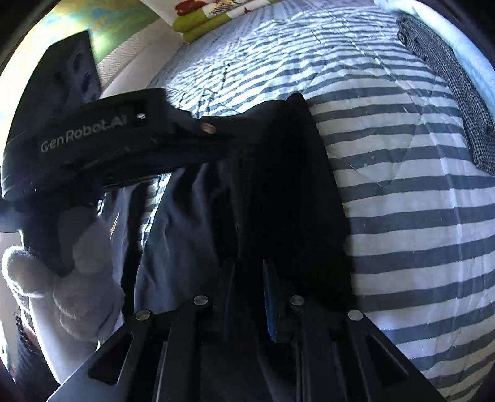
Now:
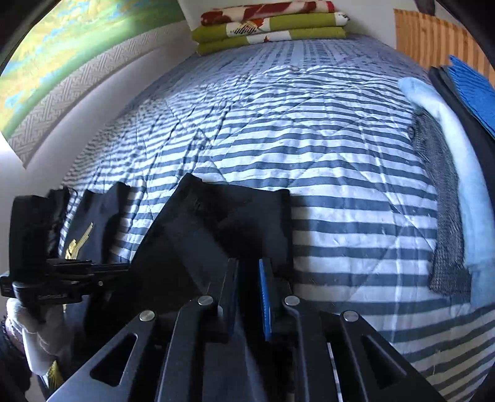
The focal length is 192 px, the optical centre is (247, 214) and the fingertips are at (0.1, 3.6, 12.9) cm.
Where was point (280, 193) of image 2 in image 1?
[294, 98]
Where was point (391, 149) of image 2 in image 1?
[388, 52]
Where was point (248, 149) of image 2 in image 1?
[253, 83]
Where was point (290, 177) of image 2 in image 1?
[298, 89]
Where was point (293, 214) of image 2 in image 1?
[310, 112]
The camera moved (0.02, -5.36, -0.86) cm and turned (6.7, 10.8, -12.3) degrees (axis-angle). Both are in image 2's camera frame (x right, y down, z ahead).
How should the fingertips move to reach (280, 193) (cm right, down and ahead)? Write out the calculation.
In image 1: (294, 98)
Lens distortion: too large to triangulate
Depth: about 15.7 cm
Right of the camera = (x - centre x) * depth / focal length = (280 - 247) * 15.7 / 192 = 2.7 cm
Down from the camera = (y - centre y) * depth / focal length = (193 - 214) * 15.7 / 192 = -1.7 cm
From the fingertips = (right, down, depth) - fingertips = (2.7, -1.7, 15.7) - (0.1, 3.6, 12.9) = (2.6, -5.3, 2.8) cm
Between the fingers? no
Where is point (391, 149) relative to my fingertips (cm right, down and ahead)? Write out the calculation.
In image 1: (388, 52)
Lens distortion: too large to triangulate
Depth: about 15.6 cm
Right of the camera: about 15.8 cm
Down from the camera: about -7.1 cm
From the fingertips = (right, down, depth) - fingertips = (15.8, -7.1, 15.6) - (0.1, 3.6, 12.9) = (15.7, -10.7, 2.7) cm
Between the fingers? no
